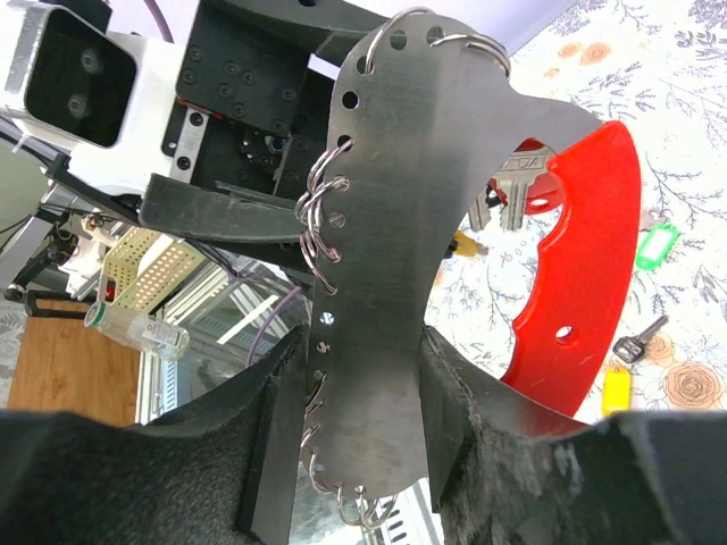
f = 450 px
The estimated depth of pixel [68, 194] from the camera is 66 cm.
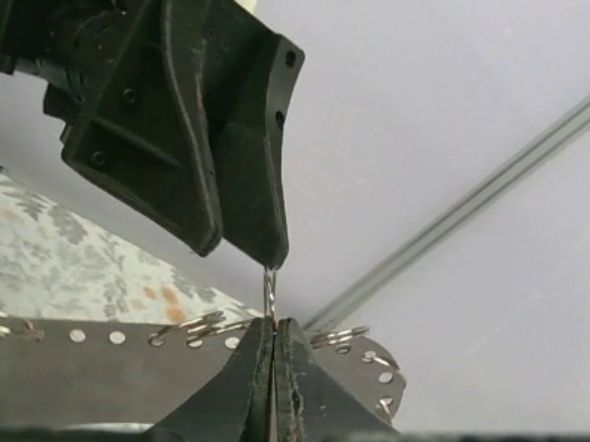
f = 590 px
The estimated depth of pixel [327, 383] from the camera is 10 cm.
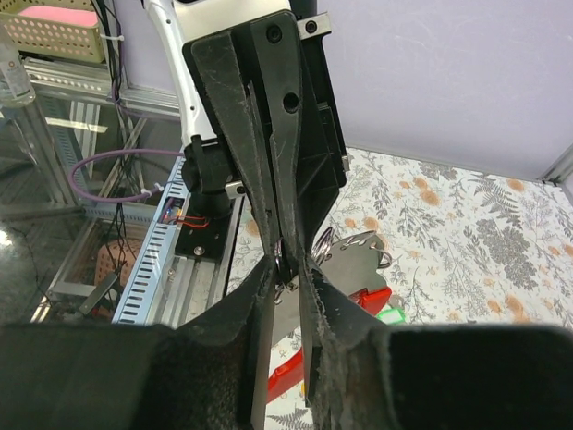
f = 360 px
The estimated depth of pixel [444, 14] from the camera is 63 cm.
